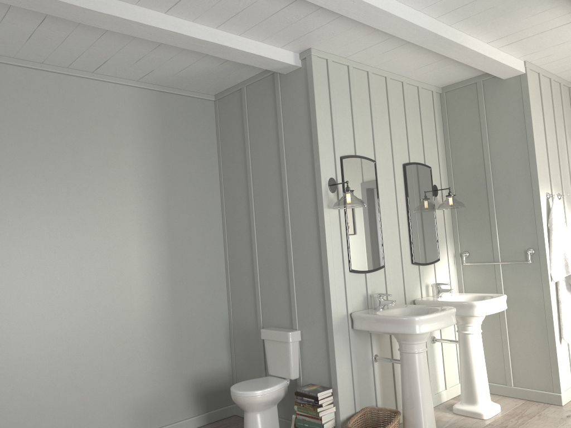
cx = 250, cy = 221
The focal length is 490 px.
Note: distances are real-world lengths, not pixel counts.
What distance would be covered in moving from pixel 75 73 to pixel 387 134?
2.44 metres

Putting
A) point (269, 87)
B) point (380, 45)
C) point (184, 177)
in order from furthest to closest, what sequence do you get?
point (184, 177)
point (269, 87)
point (380, 45)

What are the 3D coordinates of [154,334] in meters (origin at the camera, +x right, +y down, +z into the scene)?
(-0.75, 0.87, 3.79)

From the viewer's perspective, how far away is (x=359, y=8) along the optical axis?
2748mm

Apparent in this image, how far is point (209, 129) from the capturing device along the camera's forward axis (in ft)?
14.2

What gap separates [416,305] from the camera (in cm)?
366

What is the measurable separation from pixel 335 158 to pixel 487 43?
142 cm

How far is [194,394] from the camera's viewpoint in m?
3.97

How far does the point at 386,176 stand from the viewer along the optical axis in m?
3.94

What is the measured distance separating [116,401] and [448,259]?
119 inches

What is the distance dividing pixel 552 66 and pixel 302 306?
3.01m

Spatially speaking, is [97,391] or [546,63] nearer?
[97,391]

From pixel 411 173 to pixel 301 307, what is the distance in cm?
153

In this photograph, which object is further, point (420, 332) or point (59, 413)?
point (59, 413)

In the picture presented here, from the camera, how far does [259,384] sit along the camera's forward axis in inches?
137

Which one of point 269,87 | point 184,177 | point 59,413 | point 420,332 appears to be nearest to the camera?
point 420,332

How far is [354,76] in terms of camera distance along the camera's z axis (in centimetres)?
379

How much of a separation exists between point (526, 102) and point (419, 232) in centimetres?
137

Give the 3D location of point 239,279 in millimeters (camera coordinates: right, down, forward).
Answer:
(-97, 487, 4150)

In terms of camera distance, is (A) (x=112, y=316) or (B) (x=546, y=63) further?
(B) (x=546, y=63)

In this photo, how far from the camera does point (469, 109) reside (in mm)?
4418

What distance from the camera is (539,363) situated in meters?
4.00

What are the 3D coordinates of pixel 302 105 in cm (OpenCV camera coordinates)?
(37, -84, 356)
